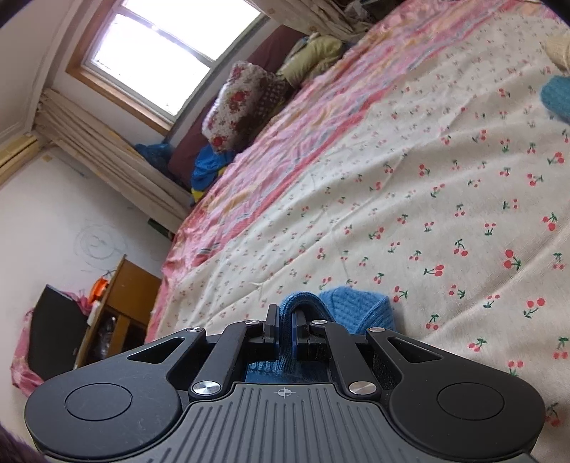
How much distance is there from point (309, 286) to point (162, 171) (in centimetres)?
231.4

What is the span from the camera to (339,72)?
67.0cm

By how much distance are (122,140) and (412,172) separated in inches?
99.42

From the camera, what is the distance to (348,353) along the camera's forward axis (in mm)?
73

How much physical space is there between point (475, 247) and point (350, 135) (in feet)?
1.07

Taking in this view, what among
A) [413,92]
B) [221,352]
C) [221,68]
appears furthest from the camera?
[221,68]

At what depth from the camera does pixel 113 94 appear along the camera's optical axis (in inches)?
69.20

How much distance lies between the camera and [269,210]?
53.0 centimetres

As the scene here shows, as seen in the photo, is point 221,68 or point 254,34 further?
point 221,68

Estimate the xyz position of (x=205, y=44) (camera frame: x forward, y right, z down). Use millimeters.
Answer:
(1724, -689, -1729)

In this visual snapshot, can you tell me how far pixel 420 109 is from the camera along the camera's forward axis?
309mm

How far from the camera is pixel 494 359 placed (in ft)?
0.37

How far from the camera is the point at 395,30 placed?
0.53 m

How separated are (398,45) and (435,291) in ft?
2.00

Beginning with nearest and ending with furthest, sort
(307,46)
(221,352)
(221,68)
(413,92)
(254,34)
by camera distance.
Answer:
(221,352) < (413,92) < (307,46) < (254,34) < (221,68)

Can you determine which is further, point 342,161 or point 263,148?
point 263,148

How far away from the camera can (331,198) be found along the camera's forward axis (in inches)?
14.73

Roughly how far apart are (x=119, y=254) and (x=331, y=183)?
2.19 metres

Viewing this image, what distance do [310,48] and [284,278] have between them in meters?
1.40

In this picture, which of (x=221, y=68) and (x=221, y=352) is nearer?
(x=221, y=352)

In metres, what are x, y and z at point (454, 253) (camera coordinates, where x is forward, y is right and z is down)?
(0.186, 0.137, 0.006)

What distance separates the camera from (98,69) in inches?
66.21

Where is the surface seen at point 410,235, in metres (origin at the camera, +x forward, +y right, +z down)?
(0.235, 0.119, -0.010)
